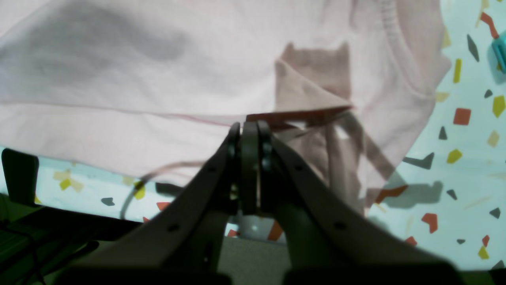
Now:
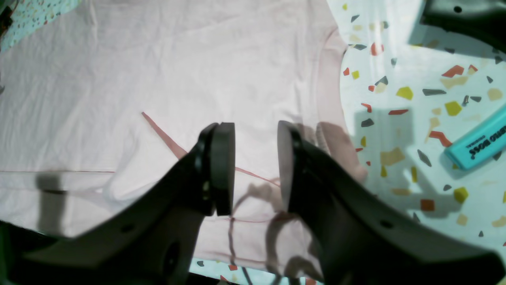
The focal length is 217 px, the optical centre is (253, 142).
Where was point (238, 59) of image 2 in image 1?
out of view
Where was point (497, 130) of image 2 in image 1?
out of view
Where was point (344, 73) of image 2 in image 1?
out of view
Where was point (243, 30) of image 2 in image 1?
out of view
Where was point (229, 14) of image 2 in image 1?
out of view
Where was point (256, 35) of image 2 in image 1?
out of view
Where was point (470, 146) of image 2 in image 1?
out of view
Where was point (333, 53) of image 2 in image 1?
out of view
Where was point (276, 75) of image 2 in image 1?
out of view
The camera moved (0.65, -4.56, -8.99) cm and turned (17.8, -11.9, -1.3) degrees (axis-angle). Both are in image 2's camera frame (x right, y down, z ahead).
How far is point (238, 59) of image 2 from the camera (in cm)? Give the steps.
Match in image 1: out of view, so can't triangulate
Depth ≈ 25.9 cm
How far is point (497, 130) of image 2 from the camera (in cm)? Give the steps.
Match in image 1: out of view, so can't triangulate
Depth ≈ 17.2 cm
